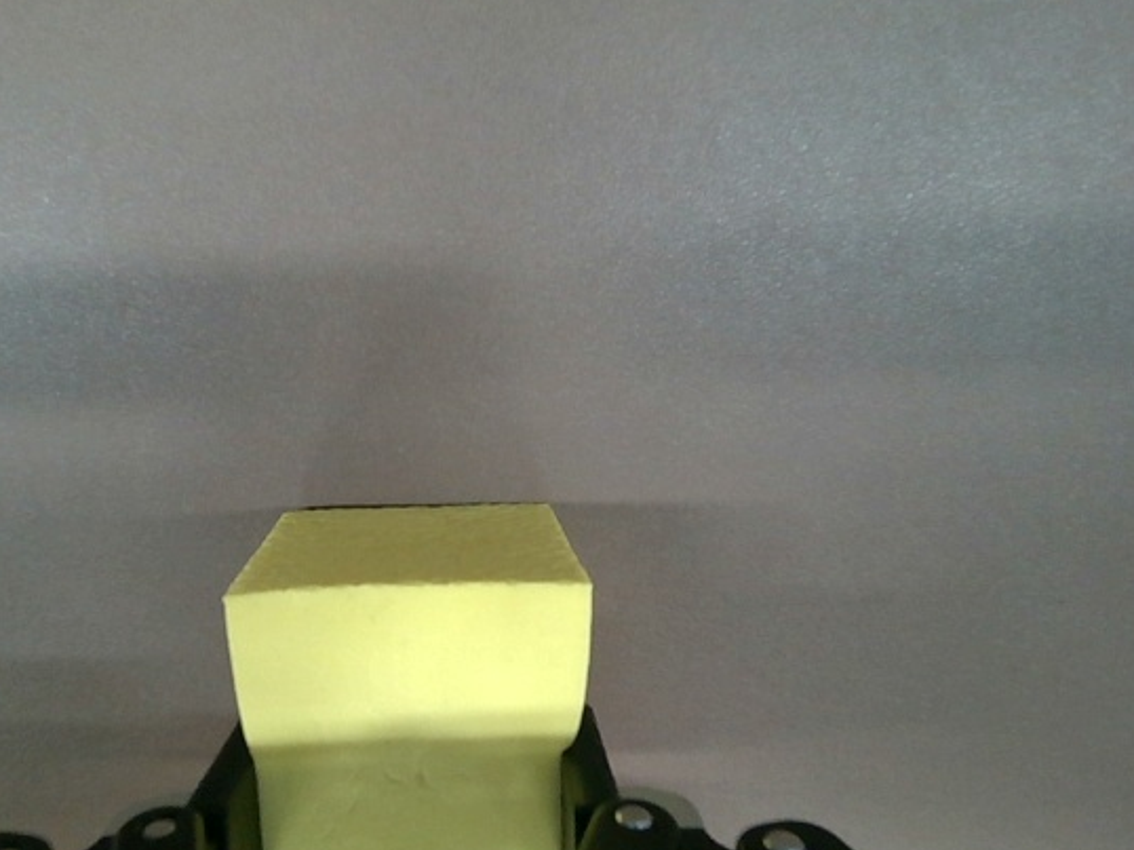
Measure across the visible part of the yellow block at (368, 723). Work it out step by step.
True size ~ 5.4 cm
Edges: (247, 730), (579, 713)
Size in pixels = sqrt((579 - 247)**2 + (730 - 713)**2) = 332 px
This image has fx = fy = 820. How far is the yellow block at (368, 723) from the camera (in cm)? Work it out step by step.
Depth = focal length * true size / size in pixels = 820 * 5.4 / 332 = 13.3 cm
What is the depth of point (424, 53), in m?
0.168
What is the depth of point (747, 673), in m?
0.196
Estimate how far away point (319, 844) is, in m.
0.134
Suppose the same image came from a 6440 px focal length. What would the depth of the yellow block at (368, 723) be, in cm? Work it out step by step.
Depth = focal length * true size / size in pixels = 6440 * 5.4 / 332 = 104.7 cm
